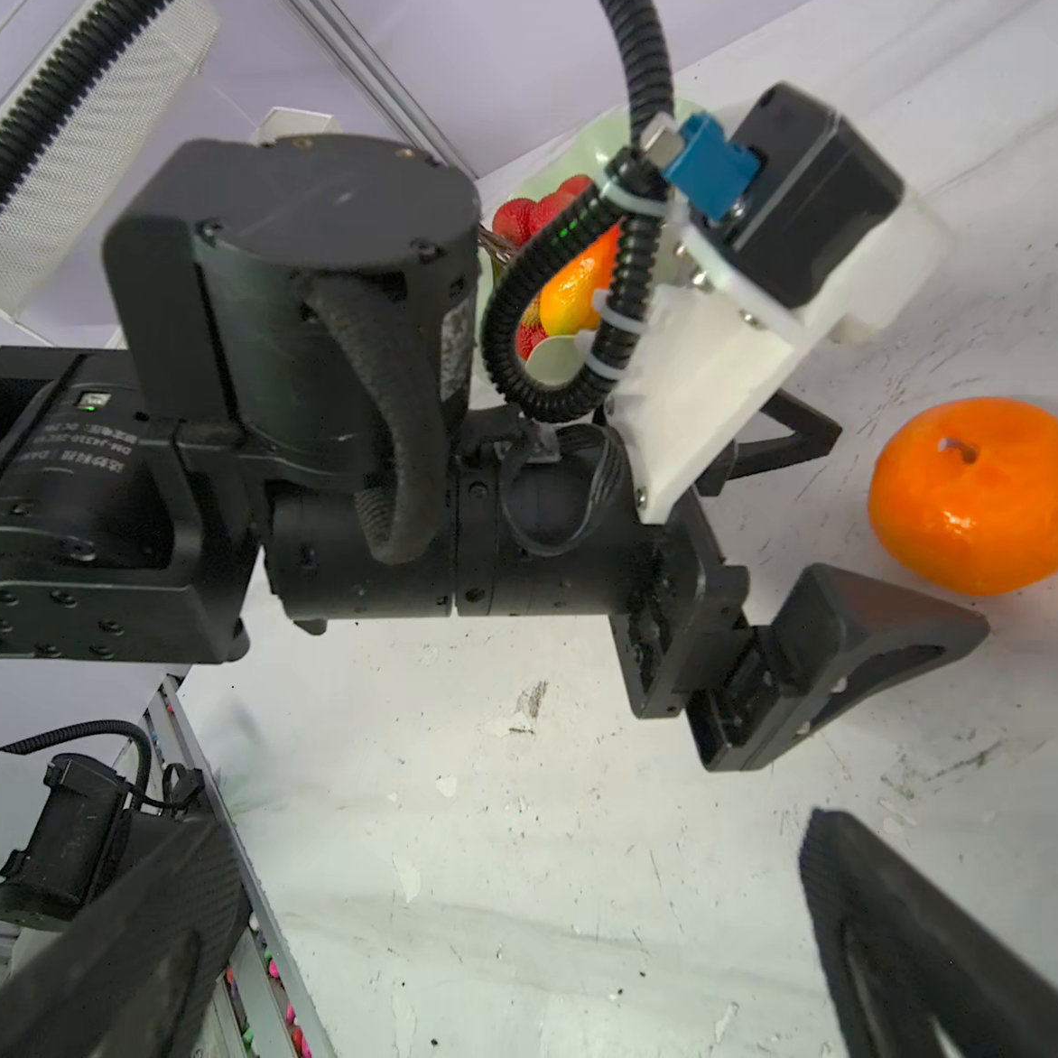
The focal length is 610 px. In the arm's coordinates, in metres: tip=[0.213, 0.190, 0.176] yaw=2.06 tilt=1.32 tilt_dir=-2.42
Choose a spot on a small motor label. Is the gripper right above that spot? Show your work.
Small motor label: pixel (96, 459)
Spot straight below the gripper: (870, 974)
Error right in the image: about -0.077 m
Error up in the image: about 0.085 m
Image right, in the arm's axes = (cos(yaw), sin(yaw)) = (cos(2.06), sin(2.06)) = (-0.470, 0.883)
Image up, in the arm's axes = (-sin(yaw), cos(yaw)) = (-0.883, -0.470)
Move = error right * image right + error up * image up = -0.077 * (-0.470, 0.883) + 0.085 * (-0.883, -0.470) = (-0.039, -0.108) m
Goal = tip + move = (0.213, 0.190) + (-0.039, -0.108) = (0.174, 0.082) m
Distance to move = sqrt((-0.039)^2 + (-0.108)^2) = 0.115 m
Lined up (within 0.02 m)? 0.115 >= 0.02, so no
